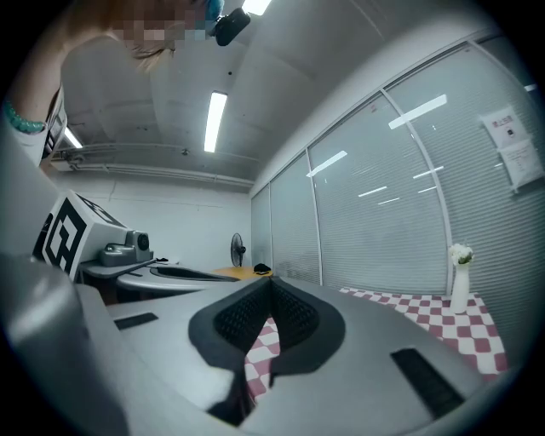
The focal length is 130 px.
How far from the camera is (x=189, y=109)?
5.981ft

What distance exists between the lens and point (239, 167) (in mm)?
3483

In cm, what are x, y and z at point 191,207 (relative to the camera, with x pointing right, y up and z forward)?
(-206.8, 21.4, 287.6)

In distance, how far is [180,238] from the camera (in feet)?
8.61

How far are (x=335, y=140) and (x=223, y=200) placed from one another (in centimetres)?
290.5

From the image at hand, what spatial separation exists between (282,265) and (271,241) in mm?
503

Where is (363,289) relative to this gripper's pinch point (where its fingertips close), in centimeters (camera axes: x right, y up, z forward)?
(72.5, -53.8, 72.6)

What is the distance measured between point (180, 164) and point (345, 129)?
3.67 m

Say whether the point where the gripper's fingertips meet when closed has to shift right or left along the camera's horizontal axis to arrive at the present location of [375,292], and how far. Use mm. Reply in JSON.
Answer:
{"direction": "right", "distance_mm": 748}

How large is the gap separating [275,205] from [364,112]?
175.9cm

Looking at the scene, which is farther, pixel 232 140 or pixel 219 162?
pixel 219 162

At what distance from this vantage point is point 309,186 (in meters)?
1.51

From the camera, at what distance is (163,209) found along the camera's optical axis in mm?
2563

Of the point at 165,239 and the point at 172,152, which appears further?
the point at 172,152

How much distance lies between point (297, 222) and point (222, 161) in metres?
2.86

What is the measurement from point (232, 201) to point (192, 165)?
146.3cm

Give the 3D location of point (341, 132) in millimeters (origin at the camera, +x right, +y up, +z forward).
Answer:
(695, 870, 1111)

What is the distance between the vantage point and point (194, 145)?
8.997 ft

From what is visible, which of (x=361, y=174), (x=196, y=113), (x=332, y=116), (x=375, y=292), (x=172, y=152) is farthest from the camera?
(x=172, y=152)

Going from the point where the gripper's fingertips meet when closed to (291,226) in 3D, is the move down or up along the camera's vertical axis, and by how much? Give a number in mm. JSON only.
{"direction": "down", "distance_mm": 99}

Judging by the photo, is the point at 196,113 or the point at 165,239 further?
the point at 165,239

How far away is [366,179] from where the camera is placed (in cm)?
90.3

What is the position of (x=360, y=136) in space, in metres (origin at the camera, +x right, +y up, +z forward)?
(0.781, 0.718, 0.925)

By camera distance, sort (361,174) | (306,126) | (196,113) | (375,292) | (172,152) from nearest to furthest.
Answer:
(375,292) → (361,174) → (306,126) → (196,113) → (172,152)

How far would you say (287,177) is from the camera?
76.80 inches

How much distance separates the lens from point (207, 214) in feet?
9.87

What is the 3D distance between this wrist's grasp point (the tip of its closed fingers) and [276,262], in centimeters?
208.3
